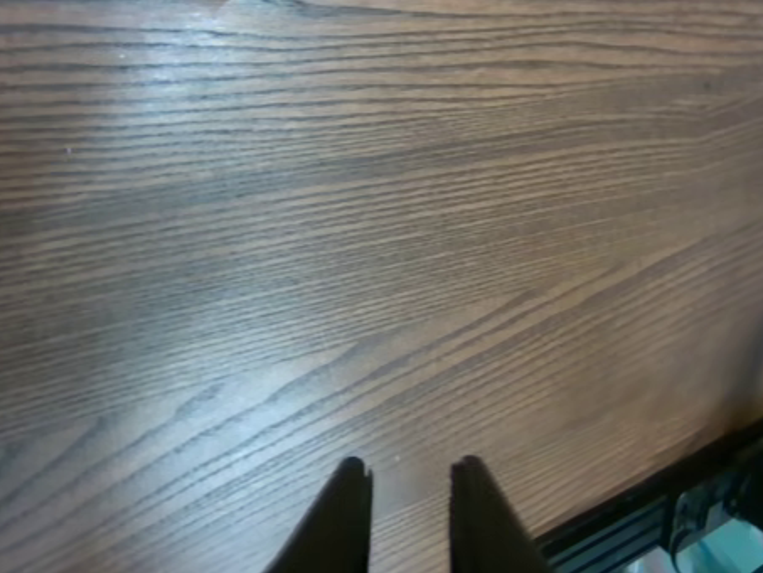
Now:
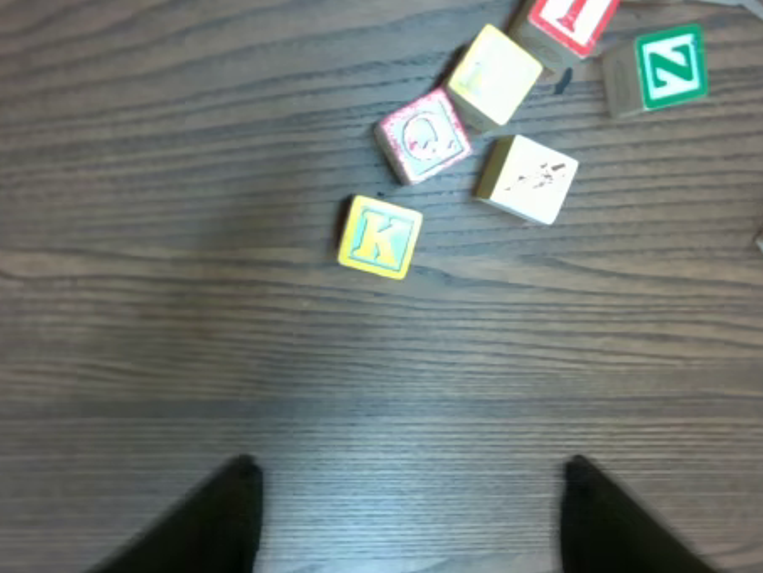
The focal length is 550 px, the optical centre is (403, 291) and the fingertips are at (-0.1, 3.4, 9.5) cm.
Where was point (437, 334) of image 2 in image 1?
[300, 82]
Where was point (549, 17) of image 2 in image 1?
out of view
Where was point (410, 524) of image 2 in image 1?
[311, 315]
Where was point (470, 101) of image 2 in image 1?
out of view
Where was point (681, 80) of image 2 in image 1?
out of view
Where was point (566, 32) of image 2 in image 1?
out of view
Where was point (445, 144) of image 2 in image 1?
out of view
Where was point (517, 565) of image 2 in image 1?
[426, 332]
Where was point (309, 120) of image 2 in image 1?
out of view
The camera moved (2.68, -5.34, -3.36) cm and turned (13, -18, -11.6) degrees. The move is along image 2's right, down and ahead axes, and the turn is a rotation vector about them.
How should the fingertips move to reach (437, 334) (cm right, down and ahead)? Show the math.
Match in image 1: (300, 82)
Lens distortion: small
With the camera's turn undone = (300, 82) rotated by (-13, 18, 11.6) degrees = (504, 217)
Disparity in y = 217 − 334 = -117 px
Pixels from centre = 217 − 291 = -74 px
Depth = (focal length × move down − pixels from centre × move ahead) / disparity = (550 × (-5.34) − (-74) × (-3.36)) / (-117) = (-2937 − 248.64) / (-117) = -3185.64 / (-117) = 27.2 cm
Right of the camera = (x − centre x) × depth / focal length = (437 − 403) × 27.2 / 550 = 1.7 cm
Down from the camera = (y − centre y) × depth / focal length = (334 − 291) × 27.2 / 550 = 2.1 cm
From the fingertips = (right, down, depth) − fingertips = (1.7, 2.1, 27.2) − (-0.1, 3.4, 9.5) = (1.8, -1.3, 17.7) cm
Would closing now pinch that exact spot? no
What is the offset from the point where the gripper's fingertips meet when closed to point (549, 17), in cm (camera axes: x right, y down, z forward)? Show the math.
Match in image 1: out of view, so can't triangulate
Depth ≈ 22.0 cm
Right of the camera = (x − centre x) × depth / focal length = (549 − 403) × 22.0 / 550 = 5.8 cm
Down from the camera = (y − centre y) × depth / focal length = (17 − 291) × 22.0 / 550 = -11.0 cm
From the fingertips = (right, down, depth) − fingertips = (5.8, -11.0, 22.0) − (-0.1, 3.4, 9.5) = (5.9, -14.4, 12.5) cm
Would closing now pinch that exact spot? no
